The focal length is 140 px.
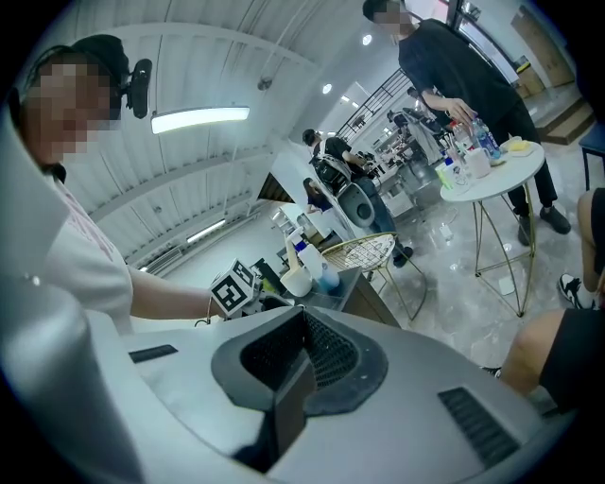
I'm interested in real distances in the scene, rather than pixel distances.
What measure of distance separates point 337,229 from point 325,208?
1.387 ft

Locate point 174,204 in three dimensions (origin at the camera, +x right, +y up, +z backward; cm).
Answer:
(-258.2, 64.7, -221.6)

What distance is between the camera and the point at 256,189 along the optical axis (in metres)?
4.033

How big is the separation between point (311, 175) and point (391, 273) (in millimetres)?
2131

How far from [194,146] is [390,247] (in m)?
2.711

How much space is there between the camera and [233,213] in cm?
429.6

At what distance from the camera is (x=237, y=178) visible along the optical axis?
3.185 metres

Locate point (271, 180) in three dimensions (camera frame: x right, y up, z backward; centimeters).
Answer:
(-99.4, 172.8, -408.6)

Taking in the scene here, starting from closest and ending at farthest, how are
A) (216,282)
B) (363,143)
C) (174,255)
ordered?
(216,282) → (174,255) → (363,143)

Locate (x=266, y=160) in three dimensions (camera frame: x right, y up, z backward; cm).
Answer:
(-92.5, 184.7, -312.2)

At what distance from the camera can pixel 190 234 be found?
343.1 centimetres

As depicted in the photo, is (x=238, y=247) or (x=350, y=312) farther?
(x=238, y=247)

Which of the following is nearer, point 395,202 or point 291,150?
point 395,202

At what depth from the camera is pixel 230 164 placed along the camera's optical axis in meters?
2.330

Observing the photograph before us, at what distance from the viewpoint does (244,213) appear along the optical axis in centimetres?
479.5

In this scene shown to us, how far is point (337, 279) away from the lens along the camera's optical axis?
0.343 meters

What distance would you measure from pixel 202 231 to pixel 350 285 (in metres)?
4.115

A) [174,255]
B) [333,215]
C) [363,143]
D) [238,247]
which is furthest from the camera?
[363,143]

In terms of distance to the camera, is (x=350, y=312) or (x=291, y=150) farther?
(x=291, y=150)

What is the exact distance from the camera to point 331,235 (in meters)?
3.448

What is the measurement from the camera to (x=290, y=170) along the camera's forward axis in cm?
303.3

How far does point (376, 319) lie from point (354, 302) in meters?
0.108

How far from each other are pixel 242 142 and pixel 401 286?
324.4 centimetres
